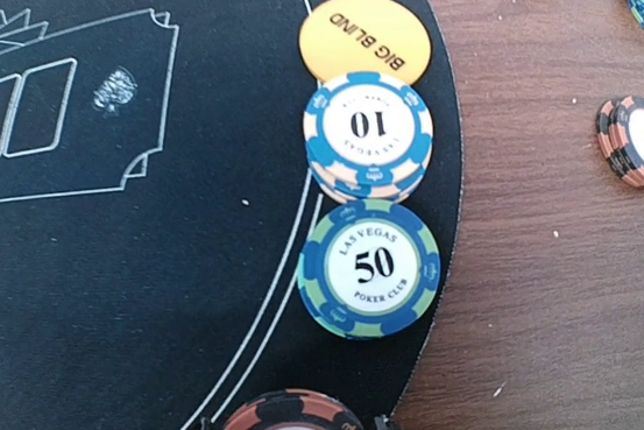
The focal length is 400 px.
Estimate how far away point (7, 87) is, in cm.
15.2
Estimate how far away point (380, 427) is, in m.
0.083
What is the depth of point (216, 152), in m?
0.133
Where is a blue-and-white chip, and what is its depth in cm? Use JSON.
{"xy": [370, 265], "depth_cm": 11.0}
